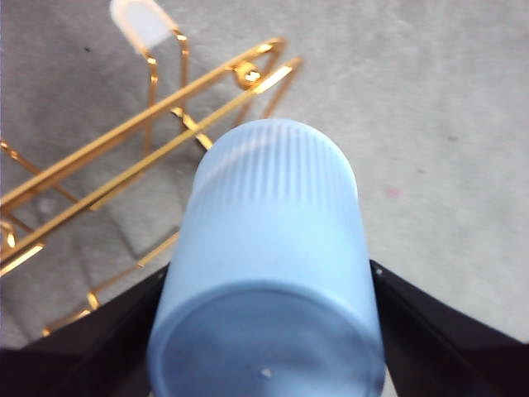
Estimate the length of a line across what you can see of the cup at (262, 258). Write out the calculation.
Actual size: about 5.6 cm
Edges: (172, 258), (368, 258)
Apparent size = 368 - 172 = 196 px
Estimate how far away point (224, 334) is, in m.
0.09
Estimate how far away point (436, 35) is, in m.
0.39
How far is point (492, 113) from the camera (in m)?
0.39
